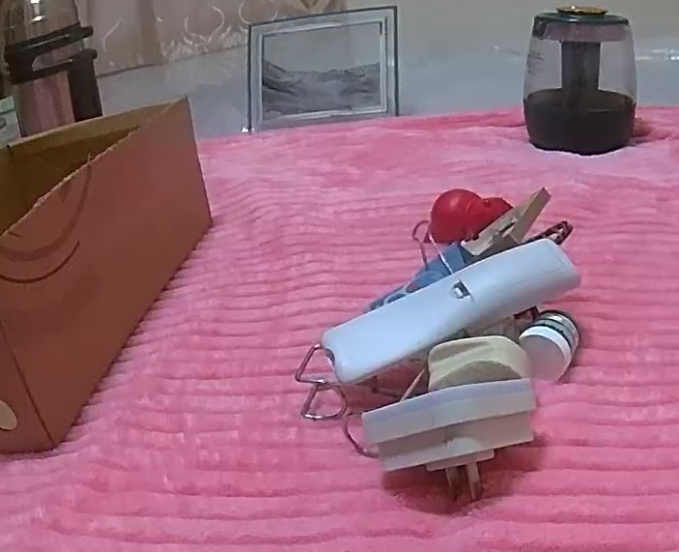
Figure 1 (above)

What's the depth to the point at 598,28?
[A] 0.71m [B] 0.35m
A
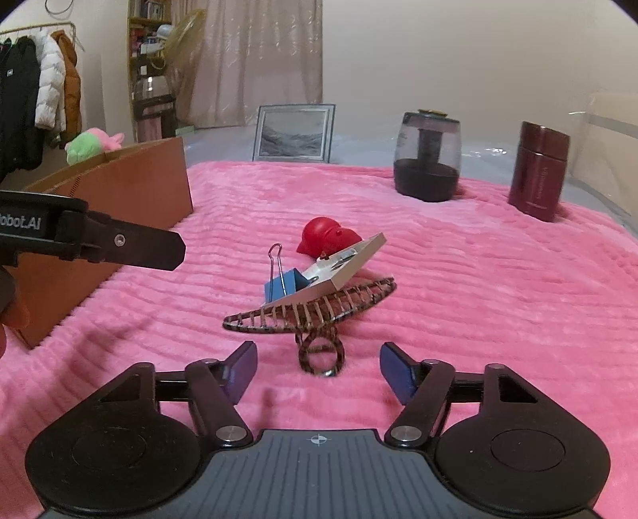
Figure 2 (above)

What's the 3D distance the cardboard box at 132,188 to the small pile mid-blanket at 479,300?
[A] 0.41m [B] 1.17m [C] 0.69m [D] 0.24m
A
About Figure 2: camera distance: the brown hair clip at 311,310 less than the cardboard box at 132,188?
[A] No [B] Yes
B
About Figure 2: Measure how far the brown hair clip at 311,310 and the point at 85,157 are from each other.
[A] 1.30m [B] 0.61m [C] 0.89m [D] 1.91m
C
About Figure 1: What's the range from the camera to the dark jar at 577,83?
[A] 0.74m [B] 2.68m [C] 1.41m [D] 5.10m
A
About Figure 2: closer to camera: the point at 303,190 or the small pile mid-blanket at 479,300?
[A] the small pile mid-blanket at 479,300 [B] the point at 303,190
A
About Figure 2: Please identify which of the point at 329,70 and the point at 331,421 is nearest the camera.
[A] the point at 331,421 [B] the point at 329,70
A
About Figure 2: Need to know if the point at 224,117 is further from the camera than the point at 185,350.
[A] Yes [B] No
A
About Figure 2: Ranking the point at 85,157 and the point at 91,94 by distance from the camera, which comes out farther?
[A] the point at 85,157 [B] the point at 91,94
B
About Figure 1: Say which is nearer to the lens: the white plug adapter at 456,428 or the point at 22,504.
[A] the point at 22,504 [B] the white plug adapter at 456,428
B
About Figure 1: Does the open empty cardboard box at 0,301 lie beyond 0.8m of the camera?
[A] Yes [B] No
B
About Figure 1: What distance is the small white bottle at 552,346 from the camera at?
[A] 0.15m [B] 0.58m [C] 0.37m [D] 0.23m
C
